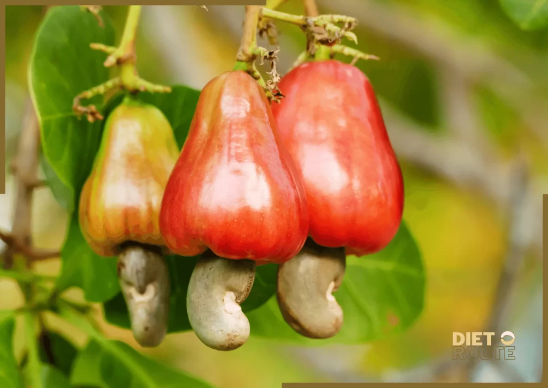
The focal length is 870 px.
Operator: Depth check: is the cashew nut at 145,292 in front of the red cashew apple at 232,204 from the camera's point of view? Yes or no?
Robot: No.
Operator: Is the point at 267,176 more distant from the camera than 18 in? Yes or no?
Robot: No.
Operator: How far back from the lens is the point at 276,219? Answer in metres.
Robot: Its depth is about 0.299 m.
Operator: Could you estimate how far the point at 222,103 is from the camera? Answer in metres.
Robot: Approximately 0.310 m.
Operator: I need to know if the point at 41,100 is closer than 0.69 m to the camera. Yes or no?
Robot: Yes.
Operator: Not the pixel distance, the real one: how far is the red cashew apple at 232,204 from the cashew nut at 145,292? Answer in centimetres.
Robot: Around 7.1 cm.
